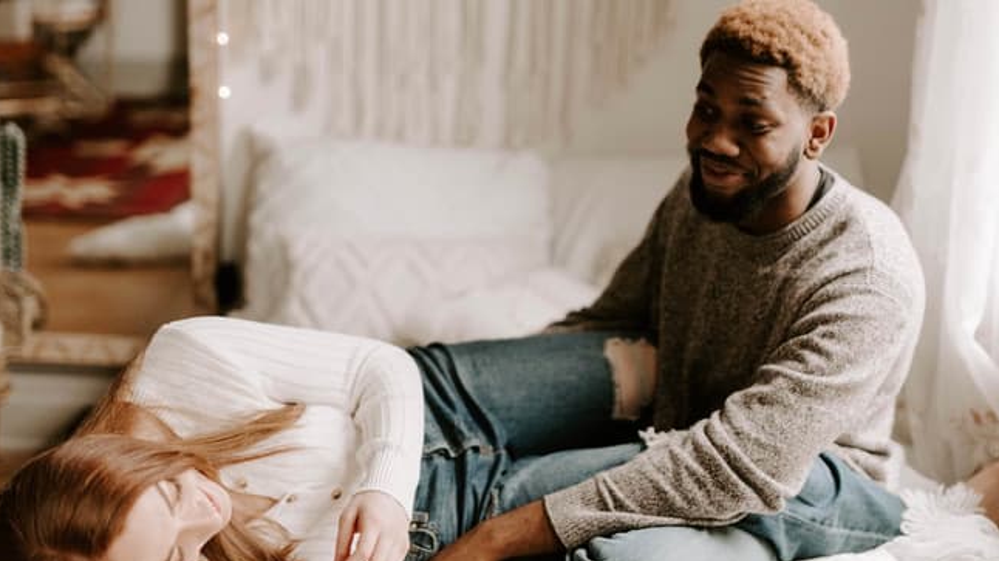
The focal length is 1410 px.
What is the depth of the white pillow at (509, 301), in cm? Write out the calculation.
Edges: (403, 344), (588, 283)
Actual size ≈ 35.4 cm
Apparent size = √((588 - 403)² + (344 - 283)²) = 195 px
Depth = focal length × actual size / apparent size = 1410 × 35.4 / 195 = 256.0 cm
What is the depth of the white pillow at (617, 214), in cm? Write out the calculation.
Edges: (550, 168), (684, 168)
Actual size ≈ 27.7 cm
Apparent size = 684 - 550 = 134 px
Depth = focal length × actual size / apparent size = 1410 × 27.7 / 134 = 291.5 cm
